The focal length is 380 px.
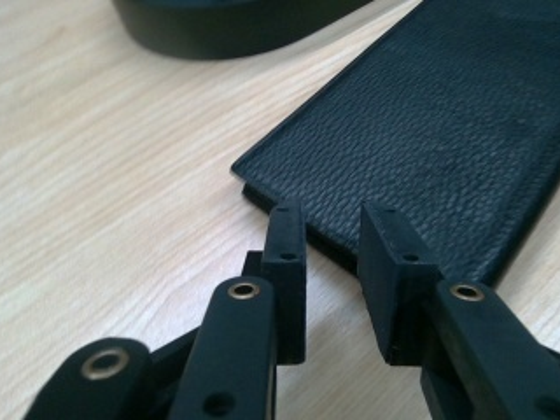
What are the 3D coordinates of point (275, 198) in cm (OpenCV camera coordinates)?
(-0.1, -0.4, 12.8)

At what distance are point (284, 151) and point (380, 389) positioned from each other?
8.8cm

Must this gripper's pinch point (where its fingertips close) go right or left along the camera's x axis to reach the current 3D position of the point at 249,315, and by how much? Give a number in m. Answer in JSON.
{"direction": "left", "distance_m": 0.020}

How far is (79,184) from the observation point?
0.171 meters

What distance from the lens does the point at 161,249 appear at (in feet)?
0.481

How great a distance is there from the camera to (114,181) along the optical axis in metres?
0.170

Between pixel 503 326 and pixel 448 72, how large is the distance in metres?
0.137

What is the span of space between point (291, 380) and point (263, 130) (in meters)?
0.108

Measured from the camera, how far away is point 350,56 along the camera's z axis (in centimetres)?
19.8

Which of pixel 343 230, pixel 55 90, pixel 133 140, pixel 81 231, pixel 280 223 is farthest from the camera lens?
pixel 55 90

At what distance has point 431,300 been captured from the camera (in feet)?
0.236

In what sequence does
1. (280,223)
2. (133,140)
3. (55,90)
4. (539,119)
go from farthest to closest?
(55,90) → (133,140) → (539,119) → (280,223)

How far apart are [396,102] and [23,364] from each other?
16.8cm

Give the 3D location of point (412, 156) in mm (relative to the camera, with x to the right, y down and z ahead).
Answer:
(47, -19, 134)

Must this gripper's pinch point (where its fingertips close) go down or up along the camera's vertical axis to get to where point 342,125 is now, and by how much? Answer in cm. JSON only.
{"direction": "up", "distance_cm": 4.2}

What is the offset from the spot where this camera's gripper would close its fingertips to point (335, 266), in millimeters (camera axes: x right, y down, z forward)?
(3, 10, 7)

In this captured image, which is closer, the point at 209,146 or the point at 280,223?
the point at 280,223

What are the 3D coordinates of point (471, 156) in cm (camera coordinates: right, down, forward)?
(6.6, -1.8, 12.8)

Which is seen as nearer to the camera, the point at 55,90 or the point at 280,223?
the point at 280,223

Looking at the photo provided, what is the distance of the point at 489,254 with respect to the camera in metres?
0.098

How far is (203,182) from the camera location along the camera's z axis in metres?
0.162

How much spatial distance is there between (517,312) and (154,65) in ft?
0.685

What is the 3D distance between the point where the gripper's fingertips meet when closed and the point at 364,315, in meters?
0.031

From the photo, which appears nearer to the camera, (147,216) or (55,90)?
(147,216)

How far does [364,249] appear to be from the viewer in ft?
0.310

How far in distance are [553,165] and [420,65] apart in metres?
0.076

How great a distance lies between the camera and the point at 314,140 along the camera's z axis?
0.486ft
